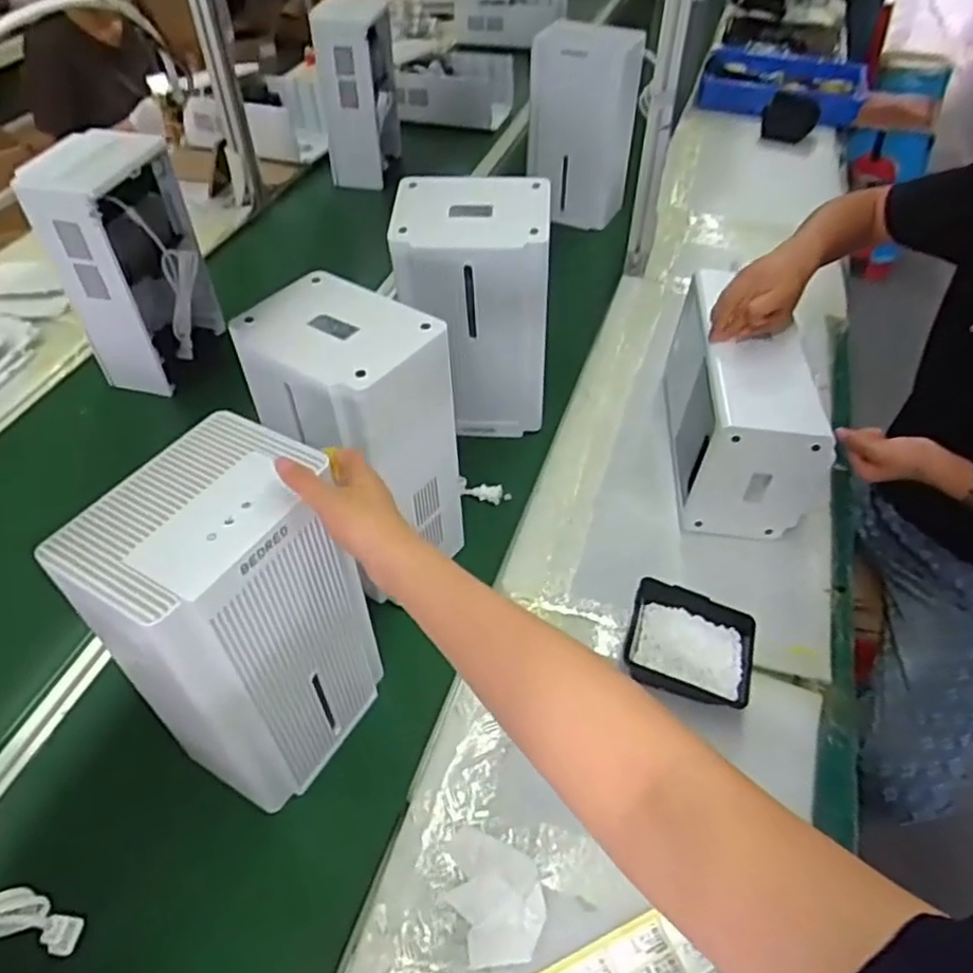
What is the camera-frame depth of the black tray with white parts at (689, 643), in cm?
80.2
